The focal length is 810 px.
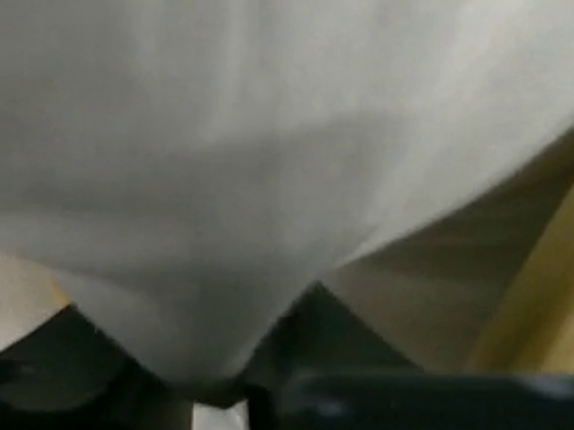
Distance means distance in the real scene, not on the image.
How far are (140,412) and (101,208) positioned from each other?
0.136 ft

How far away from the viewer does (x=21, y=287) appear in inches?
9.63

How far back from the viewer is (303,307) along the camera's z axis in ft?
0.314

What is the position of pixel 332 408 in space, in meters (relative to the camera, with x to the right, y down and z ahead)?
(0.002, 0.008, 0.034)

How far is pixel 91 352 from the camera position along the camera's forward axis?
0.269ft

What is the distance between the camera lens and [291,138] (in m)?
0.096

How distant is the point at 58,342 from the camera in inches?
3.33

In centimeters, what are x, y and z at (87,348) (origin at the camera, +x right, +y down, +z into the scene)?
(-2.0, 1.3, 8.3)

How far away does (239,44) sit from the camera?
0.092 m

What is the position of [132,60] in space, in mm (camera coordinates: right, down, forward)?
(-18, -18, 90)

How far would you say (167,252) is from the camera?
95 mm

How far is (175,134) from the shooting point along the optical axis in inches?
3.65

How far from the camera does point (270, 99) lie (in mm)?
94
